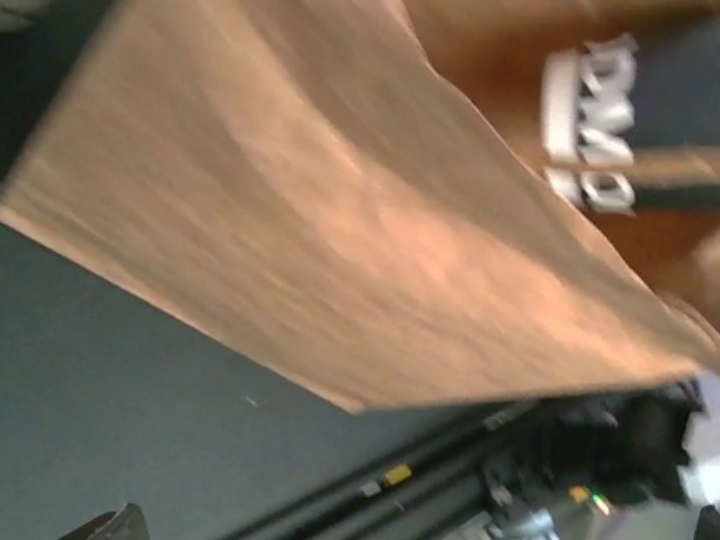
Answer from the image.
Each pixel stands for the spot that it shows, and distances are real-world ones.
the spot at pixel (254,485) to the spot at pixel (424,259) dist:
0.248 meters
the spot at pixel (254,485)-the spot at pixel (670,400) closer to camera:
the spot at pixel (254,485)
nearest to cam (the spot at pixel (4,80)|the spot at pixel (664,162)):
the spot at pixel (664,162)
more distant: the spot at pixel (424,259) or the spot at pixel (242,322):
the spot at pixel (242,322)
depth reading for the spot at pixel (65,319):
0.381 meters
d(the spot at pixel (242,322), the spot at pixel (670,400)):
0.353 meters
